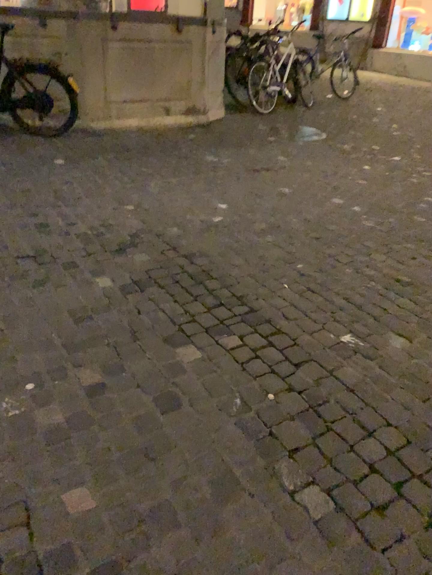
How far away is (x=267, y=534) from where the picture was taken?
1.28 meters

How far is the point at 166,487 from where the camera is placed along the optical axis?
138 centimetres

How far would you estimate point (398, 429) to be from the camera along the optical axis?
5.40 feet

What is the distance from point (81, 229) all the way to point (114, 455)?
176 centimetres

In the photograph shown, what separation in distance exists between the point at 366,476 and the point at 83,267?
5.52 ft

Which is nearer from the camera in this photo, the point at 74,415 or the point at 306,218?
the point at 74,415

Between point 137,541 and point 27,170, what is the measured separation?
323 centimetres

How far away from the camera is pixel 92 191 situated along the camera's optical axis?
349cm

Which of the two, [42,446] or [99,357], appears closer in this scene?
[42,446]

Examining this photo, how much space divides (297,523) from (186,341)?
86 centimetres

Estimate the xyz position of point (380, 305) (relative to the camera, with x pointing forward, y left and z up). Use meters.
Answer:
(2.35, -0.81, -0.12)

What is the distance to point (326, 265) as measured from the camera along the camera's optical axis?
2.69m

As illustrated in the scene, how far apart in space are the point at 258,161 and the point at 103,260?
2.40 metres

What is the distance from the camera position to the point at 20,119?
441 cm

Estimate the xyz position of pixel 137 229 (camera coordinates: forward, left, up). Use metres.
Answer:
(2.96, 0.48, 0.32)

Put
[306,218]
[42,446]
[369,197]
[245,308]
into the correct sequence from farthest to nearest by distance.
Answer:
[369,197]
[306,218]
[245,308]
[42,446]

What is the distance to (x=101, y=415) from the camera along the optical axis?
159cm

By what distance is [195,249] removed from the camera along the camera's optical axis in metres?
2.77

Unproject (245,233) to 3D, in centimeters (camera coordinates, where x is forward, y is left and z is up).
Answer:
(302, -19, 30)

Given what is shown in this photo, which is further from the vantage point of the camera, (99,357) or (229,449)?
(99,357)

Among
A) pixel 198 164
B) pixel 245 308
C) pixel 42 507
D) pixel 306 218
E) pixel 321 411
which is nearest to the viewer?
pixel 42 507

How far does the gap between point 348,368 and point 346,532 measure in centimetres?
72

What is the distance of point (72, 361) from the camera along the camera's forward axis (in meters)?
1.82
